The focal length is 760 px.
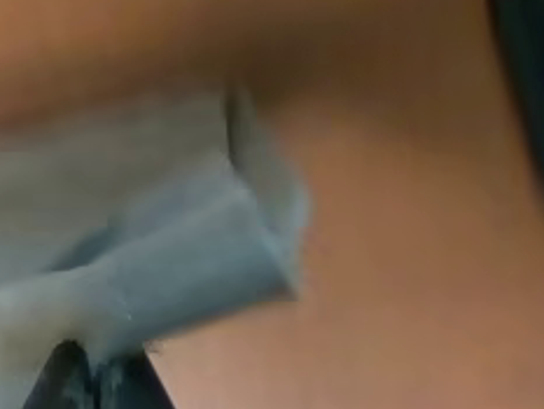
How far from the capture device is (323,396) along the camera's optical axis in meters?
0.306

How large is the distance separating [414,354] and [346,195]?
0.208 ft

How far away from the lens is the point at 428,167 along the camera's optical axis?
0.316 metres

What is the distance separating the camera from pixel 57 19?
0.324 metres

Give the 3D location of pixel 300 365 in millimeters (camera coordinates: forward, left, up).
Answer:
(307, -9, -61)

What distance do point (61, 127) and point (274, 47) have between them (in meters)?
0.097

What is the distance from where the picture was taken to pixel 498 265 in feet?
1.023

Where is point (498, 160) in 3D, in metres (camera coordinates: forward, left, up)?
(0.317, -0.084, 0.018)

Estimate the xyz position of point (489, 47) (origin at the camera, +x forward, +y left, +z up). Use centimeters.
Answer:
(32.2, -8.4, 6.3)

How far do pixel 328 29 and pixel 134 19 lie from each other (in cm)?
8.3

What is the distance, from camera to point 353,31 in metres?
0.323

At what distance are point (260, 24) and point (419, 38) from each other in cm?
6.4

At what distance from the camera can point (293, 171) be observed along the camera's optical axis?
0.315m

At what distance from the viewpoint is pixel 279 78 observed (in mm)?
321

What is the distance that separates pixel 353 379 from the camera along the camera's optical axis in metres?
0.306

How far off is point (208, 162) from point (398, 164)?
0.243ft

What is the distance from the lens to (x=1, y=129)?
12.51 inches

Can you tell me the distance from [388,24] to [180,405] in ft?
0.572
